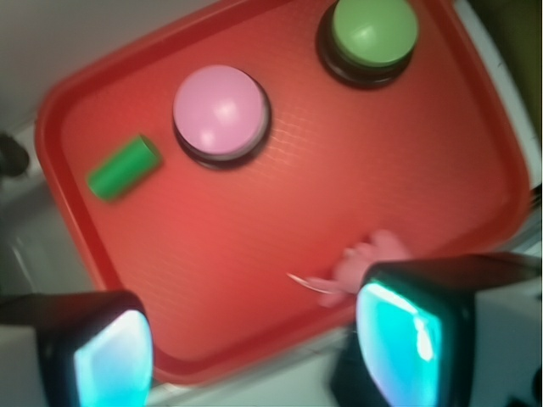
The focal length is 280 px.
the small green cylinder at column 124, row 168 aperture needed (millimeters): 31
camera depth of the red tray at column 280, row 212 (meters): 0.256
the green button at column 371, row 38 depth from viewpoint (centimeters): 21.4
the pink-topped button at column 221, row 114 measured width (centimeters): 7.5
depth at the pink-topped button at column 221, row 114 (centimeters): 21.2
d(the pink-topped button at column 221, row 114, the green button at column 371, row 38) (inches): 5.3
